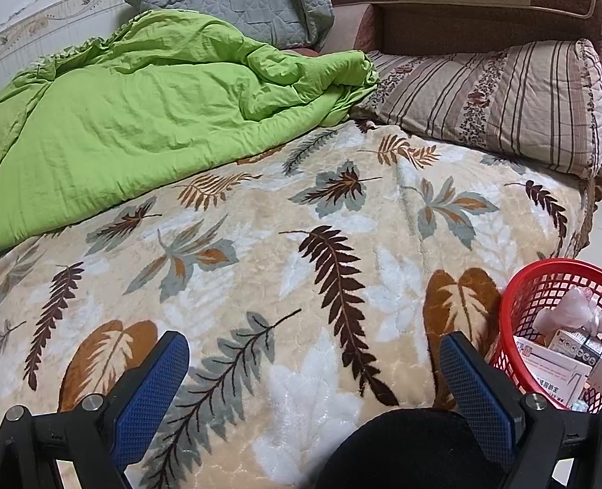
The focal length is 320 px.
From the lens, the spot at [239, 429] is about 20.8 centimetres away.
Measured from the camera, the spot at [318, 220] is 41.6 centimetres away.
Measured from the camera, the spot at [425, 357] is 24.6 centimetres away.
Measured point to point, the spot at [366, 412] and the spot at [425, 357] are 7.1 centimetres apart.
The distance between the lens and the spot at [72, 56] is 57.6 centimetres.
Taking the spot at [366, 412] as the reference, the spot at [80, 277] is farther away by 16.6 centimetres.
